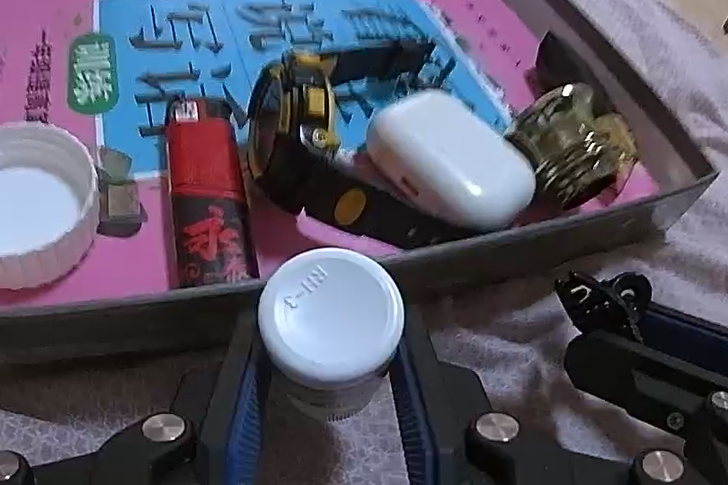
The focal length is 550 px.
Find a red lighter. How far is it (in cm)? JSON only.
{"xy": [209, 199], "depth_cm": 15.6}
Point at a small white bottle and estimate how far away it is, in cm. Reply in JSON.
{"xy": [331, 316], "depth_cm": 10.3}
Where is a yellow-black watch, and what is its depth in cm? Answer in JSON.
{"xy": [304, 127], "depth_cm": 14.8}
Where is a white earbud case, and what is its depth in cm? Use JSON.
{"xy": [452, 159], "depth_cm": 17.6}
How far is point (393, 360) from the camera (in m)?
0.104
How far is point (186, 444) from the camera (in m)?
0.075
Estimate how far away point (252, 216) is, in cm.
16.9
